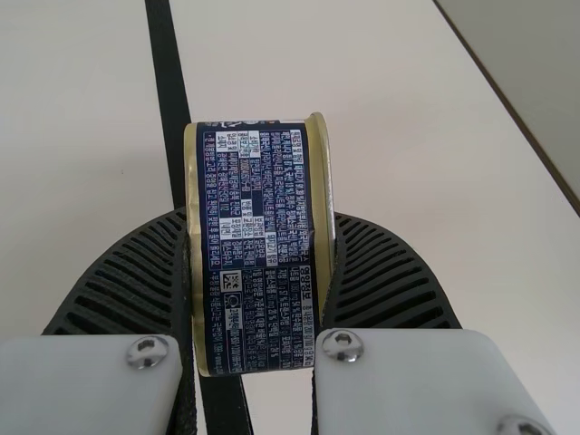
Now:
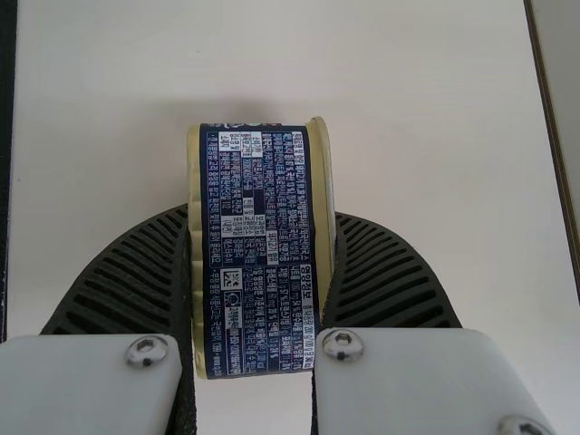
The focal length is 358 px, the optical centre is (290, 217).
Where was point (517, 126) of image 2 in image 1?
[516, 178]
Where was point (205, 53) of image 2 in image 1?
hidden
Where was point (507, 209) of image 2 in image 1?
[532, 236]
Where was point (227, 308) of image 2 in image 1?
moved
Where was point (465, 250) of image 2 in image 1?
[513, 271]
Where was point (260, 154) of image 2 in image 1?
moved
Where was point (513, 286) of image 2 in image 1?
[561, 290]
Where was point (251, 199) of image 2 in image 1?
moved
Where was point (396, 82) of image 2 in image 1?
[424, 173]
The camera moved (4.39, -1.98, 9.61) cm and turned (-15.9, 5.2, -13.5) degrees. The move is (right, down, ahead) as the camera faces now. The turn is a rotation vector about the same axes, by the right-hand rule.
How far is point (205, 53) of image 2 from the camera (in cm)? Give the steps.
Match in image 1: hidden, so can't triangulate
Depth ≈ 17.8 cm
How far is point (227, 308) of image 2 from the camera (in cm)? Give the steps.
Match in image 1: it moved, so can't triangulate
Depth ≈ 10.8 cm
